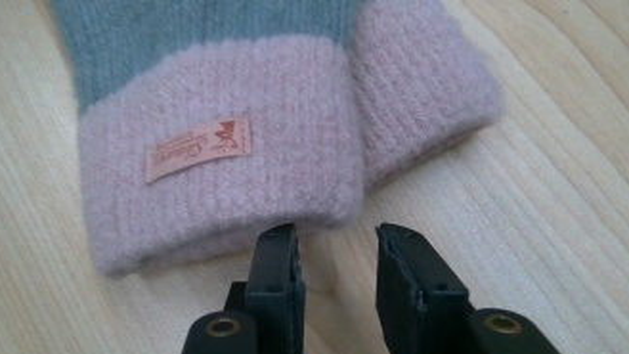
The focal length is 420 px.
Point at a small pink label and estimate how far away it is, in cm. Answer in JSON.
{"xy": [218, 138], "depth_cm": 10.8}
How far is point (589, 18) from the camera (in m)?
0.14
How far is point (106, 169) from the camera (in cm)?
11.9
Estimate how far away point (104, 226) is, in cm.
11.7
